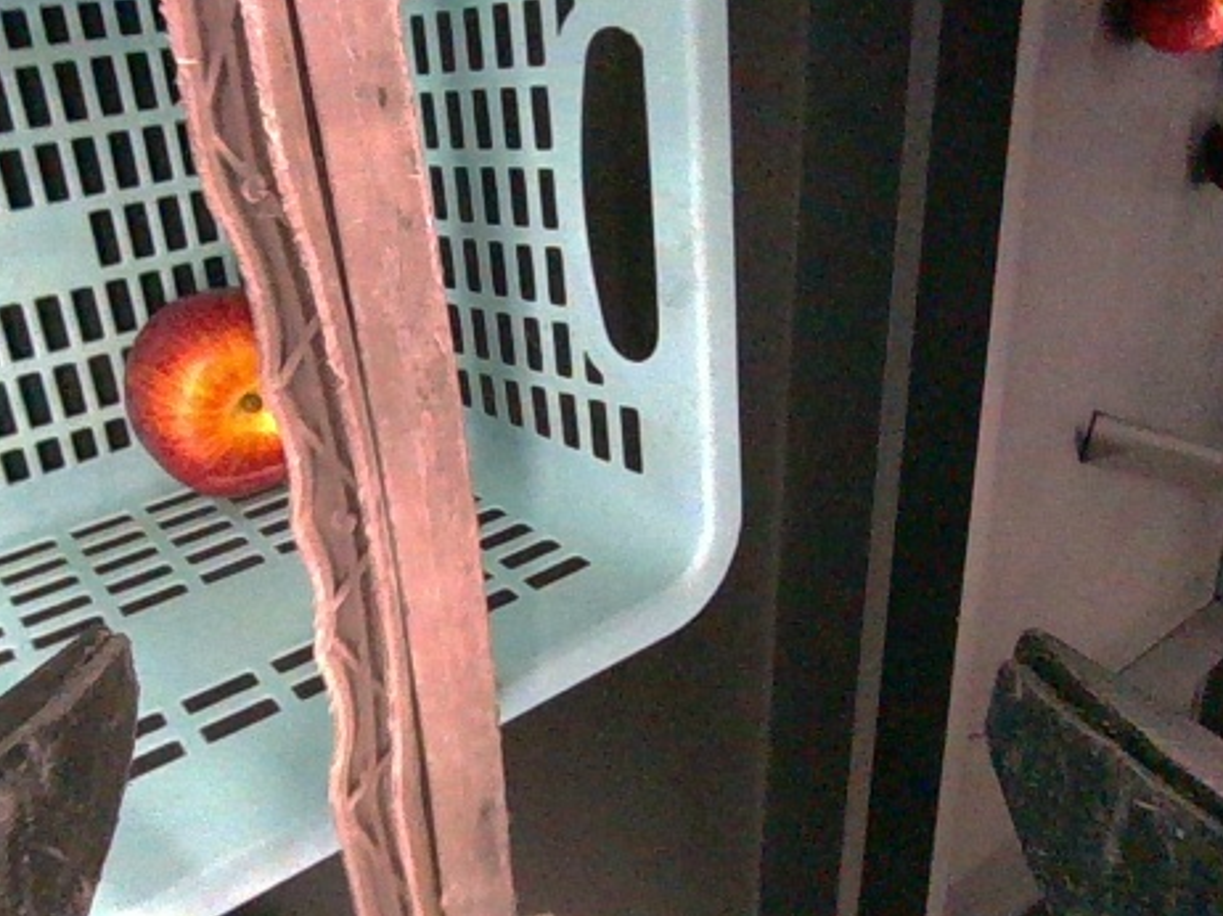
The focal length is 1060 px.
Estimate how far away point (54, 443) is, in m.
0.414
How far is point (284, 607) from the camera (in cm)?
36.6
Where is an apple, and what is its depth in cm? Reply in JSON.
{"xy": [202, 419], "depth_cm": 39.6}
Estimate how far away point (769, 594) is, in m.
0.722
